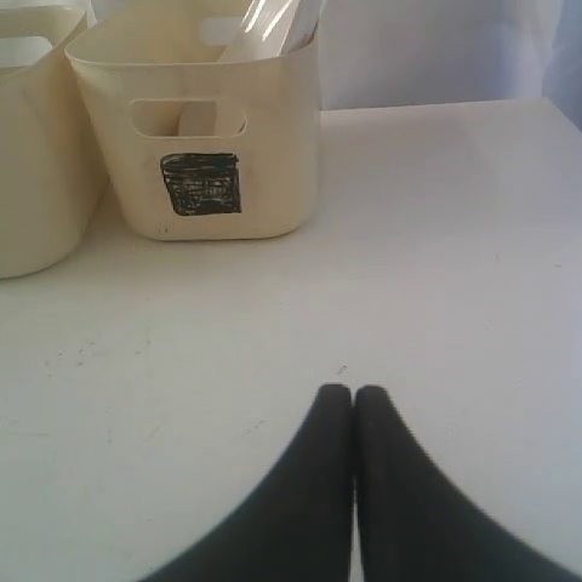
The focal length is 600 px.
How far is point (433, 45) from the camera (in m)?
0.717
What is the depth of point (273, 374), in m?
0.367
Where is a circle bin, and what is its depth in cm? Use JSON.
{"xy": [241, 181], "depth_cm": 44.6}
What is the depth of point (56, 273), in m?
0.465
